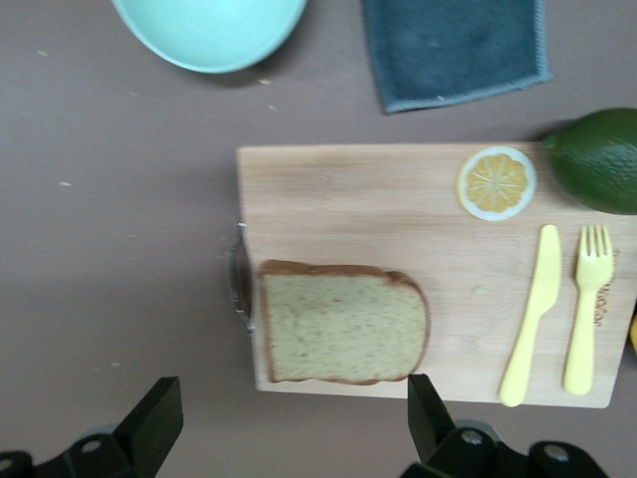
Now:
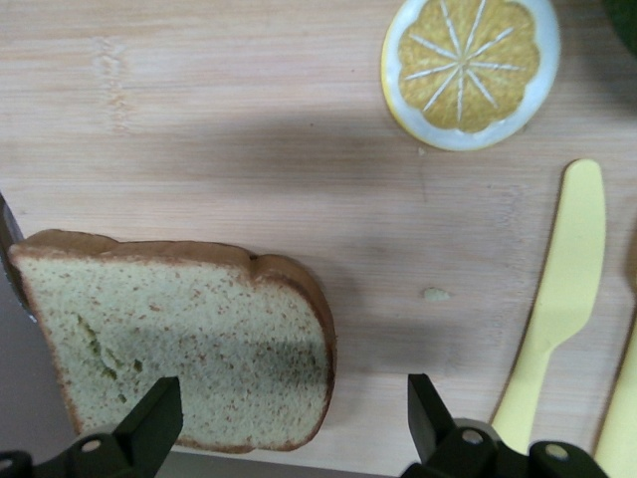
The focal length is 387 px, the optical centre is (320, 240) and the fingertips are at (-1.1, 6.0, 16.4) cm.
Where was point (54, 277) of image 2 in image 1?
[282, 285]
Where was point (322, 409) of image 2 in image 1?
[422, 354]
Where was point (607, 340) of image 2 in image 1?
[566, 311]
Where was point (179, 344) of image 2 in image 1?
[346, 319]
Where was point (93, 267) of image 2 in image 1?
[305, 279]
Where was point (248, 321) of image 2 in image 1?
[386, 305]
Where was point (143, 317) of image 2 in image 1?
[329, 305]
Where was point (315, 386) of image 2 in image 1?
[419, 340]
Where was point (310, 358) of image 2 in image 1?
[418, 324]
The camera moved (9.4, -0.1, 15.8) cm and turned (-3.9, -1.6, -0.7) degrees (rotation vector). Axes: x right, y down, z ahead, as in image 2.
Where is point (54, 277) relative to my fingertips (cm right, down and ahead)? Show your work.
In image 1: (282, 285)
Lens distortion: small
With the camera's turn undone = (282, 285) rotated by (3.9, 1.6, 0.7) degrees = (293, 258)
Shift in x = 293 - 54 = 239 px
Pixels from centre = 293 - 320 = -27 px
Depth = (focal length * move right - pixels from centre * move ahead) / shift = (387 * 9.4 - (-27) * 15.8) / 239 = (3637.8 - (-426.6)) / 239 = 4064.4 / 239 = 17.0 cm
Right of the camera ≈ -11.9 cm
Down from the camera ≈ 1.6 cm
From the fingertips = (right, down, depth) - fingertips = (-11.9, 1.6, 17.0) - (-1.1, 6.0, 16.4) = (-10.8, -4.4, 0.6) cm
Would closing now pinch that exact spot? no
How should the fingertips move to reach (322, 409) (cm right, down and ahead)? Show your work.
In image 1: (422, 354)
Lens distortion: small
With the camera's turn undone = (422, 354) rotated by (3.9, 1.6, 0.7) degrees = (431, 328)
Shift in x = 431 - 322 = 109 px
Pixels from centre = 431 - 320 = 111 px
Depth = (focal length * move right - pixels from centre * move ahead) / shift = (387 * 9.4 - 111 * 15.8) / 109 = (3637.8 - 1753.8) / 109 = 1884 / 109 = 17.3 cm
Right of the camera = (x - centre x) * depth / focal length = (322 - 320) * 17.3 / 387 = 0.1 cm
Down from the camera = (y - centre y) * depth / focal length = (409 - 240) * 17.3 / 387 = 7.6 cm
From the fingertips = (right, down, depth) - fingertips = (0.1, 7.6, 17.3) - (-1.1, 6.0, 16.4) = (1.2, 1.6, 0.9) cm
Would closing now pinch that exact spot? maybe
